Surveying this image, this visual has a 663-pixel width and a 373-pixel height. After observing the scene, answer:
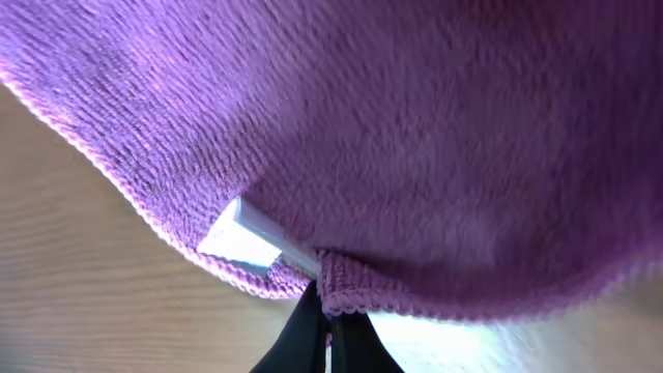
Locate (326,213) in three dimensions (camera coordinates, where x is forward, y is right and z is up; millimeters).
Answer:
(90, 0, -8)

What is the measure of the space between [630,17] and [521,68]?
18 mm

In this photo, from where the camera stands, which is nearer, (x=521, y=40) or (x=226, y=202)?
(x=521, y=40)

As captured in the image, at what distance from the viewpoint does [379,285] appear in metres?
0.086

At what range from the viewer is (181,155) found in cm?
9.3

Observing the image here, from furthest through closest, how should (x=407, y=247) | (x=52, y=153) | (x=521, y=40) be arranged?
(x=52, y=153)
(x=407, y=247)
(x=521, y=40)

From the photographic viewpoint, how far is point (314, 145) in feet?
0.273

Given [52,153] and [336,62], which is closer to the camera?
[336,62]

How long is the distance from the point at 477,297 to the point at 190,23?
9.8 centimetres

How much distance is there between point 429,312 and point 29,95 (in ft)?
0.417

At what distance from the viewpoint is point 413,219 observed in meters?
0.084

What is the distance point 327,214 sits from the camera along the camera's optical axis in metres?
0.089

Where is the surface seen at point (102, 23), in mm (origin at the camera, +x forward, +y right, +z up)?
(84, -57, 41)

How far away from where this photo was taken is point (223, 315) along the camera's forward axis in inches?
4.50

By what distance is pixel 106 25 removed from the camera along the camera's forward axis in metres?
0.084

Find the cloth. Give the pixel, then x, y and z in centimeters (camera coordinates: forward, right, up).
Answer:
(414, 136), at (7.7, 2.0, 1.1)

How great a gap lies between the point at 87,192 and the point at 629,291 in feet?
0.507

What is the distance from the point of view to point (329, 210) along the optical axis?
0.089 meters
